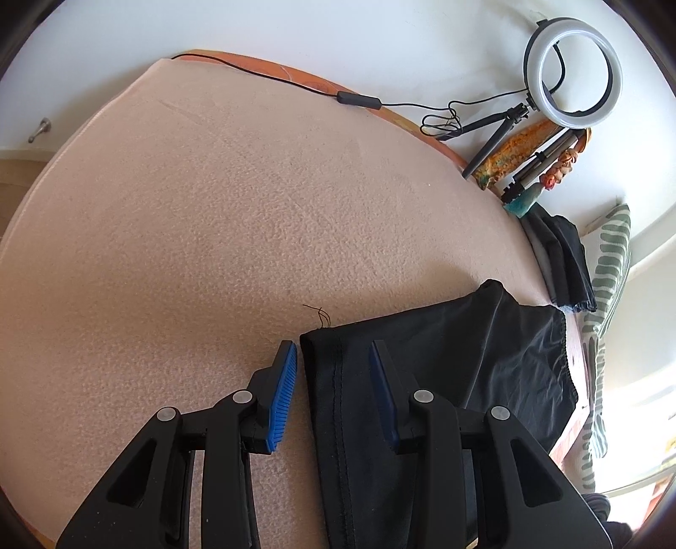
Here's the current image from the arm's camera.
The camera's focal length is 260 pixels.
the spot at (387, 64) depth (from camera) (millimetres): 322
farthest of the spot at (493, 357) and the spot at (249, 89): spot at (249, 89)
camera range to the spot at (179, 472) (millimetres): 49
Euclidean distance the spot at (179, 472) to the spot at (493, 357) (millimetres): 250
